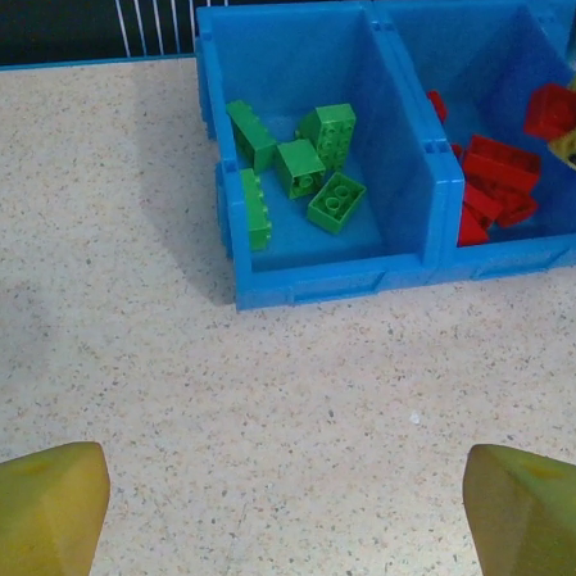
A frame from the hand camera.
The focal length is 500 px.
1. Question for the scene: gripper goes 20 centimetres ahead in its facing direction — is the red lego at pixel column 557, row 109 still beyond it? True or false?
true
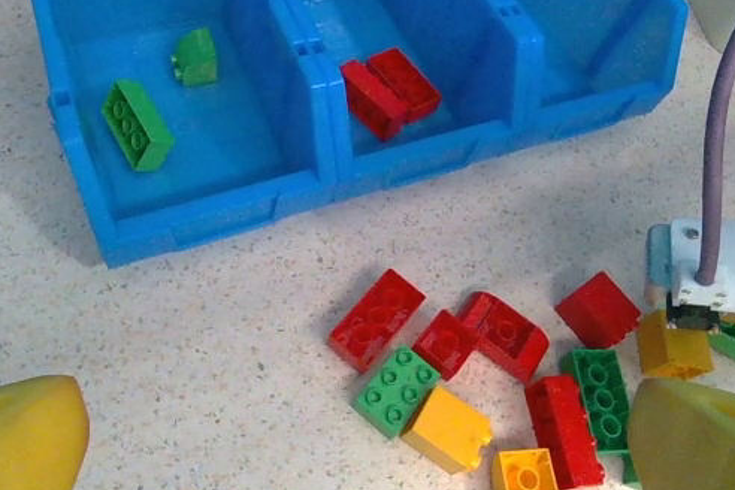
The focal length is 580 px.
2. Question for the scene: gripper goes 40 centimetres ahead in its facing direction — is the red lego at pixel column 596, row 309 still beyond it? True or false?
false
